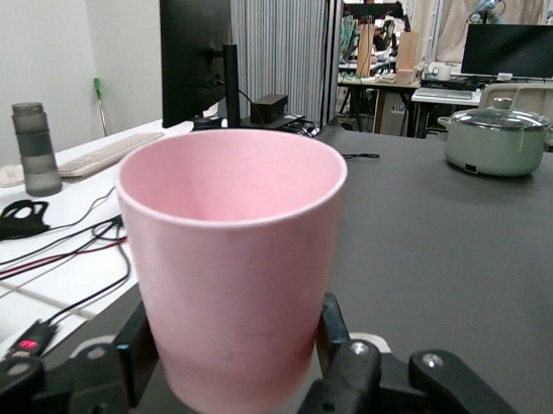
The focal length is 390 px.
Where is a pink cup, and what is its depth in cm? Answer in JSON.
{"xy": [232, 210], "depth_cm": 15.2}
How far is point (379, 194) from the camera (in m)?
0.920
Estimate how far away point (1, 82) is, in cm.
204.9
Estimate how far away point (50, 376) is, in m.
0.111
